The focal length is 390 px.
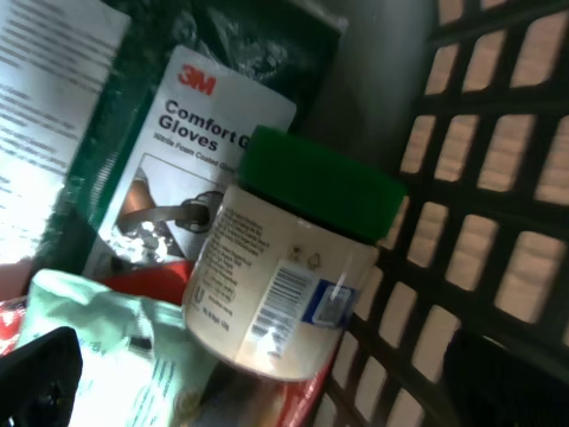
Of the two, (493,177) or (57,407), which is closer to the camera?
(57,407)

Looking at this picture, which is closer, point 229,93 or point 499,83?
point 499,83

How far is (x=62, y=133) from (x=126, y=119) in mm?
27

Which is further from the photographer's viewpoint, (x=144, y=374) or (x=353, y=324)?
(x=353, y=324)

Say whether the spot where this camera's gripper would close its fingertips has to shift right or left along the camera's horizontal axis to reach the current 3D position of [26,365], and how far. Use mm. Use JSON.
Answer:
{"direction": "left", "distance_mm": 45}

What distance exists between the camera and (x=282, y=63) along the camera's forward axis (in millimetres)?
177

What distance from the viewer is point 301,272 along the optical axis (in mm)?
131

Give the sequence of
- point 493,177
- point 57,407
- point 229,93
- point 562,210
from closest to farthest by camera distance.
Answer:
1. point 57,407
2. point 562,210
3. point 493,177
4. point 229,93

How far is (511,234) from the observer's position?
0.437 ft

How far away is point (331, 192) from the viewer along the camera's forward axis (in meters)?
0.129

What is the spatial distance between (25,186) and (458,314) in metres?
0.181

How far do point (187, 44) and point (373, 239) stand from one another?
113 mm

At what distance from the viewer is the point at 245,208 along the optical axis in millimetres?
134

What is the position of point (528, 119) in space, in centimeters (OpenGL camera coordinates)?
(8.3, 3.2, -13.6)

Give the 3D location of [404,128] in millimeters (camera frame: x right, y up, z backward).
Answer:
(59, 42, -193)

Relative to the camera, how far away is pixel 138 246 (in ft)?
0.568

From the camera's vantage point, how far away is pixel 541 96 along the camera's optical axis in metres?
0.134

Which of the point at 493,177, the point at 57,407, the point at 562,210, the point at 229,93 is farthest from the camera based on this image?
the point at 229,93

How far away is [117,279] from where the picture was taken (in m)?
0.169

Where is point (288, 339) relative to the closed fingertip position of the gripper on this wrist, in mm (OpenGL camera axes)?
(8, -10, -40)

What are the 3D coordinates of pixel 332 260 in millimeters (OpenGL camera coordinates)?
(16, -16, -133)

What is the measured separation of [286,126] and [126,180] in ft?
0.255

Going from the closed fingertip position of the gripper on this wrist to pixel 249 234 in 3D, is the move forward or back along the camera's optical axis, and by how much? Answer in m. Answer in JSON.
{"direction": "forward", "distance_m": 0.038}

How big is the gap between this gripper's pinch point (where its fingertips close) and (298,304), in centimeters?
4.0

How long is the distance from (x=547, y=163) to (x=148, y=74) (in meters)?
0.153

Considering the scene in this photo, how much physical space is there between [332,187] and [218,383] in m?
0.103

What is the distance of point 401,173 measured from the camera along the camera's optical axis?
0.190m
